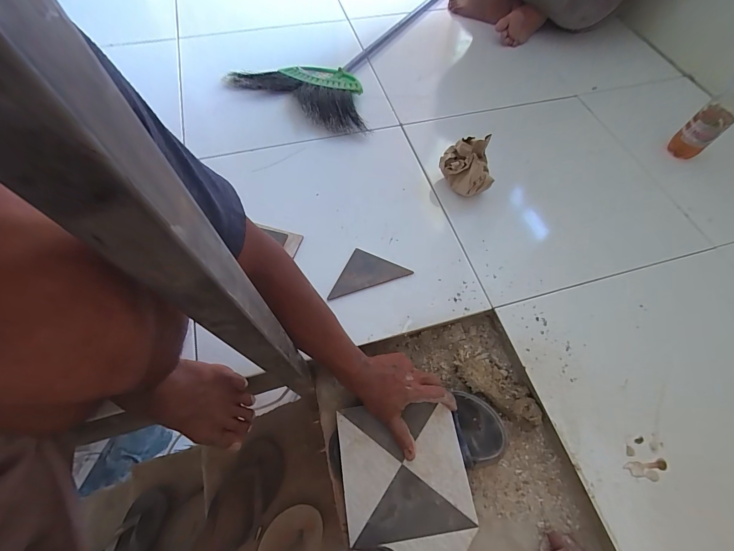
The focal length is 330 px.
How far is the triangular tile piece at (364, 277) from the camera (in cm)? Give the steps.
Edge pixels: (327, 299), (413, 271)
True size ≈ 16.5 cm
Apparent size = √((413 − 327)² + (299 − 271)²) = 90 px
Depth = focal length × true size ÷ apparent size = 330 × 16.5 ÷ 90 = 60.5 cm
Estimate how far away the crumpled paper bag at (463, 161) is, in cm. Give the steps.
Edge pixels: (468, 136), (467, 197)
True size ≈ 12.6 cm
Apparent size = √((468 − 467)² + (197 − 136)²) = 61 px
Depth = focal length × true size ÷ apparent size = 330 × 12.6 ÷ 61 = 68.2 cm
